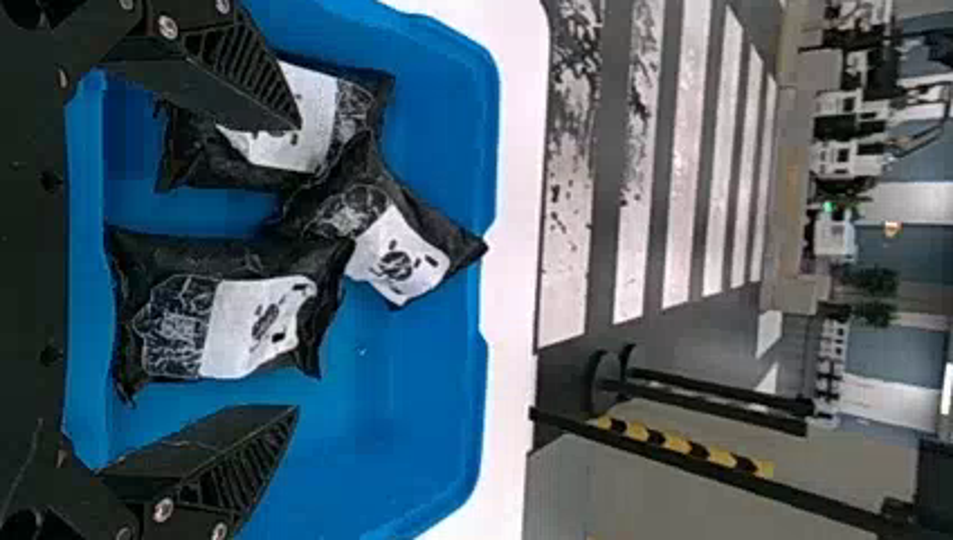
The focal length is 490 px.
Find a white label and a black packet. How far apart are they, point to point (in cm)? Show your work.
White label: pixel (398, 264), depth ~ 31.1 cm
Black packet: pixel (225, 302), depth ~ 24.4 cm
Difference across the image ~ 7.9 cm
Depth difference = 31.1 - 24.4 = 6.7 cm
Total distance = sqrt(difference across the image**2 + depth difference**2) = sqrt(7.9**2 + 6.7**2) = 10.4 cm
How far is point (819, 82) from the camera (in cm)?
559.1
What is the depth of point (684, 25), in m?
2.98
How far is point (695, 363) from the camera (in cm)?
388.6
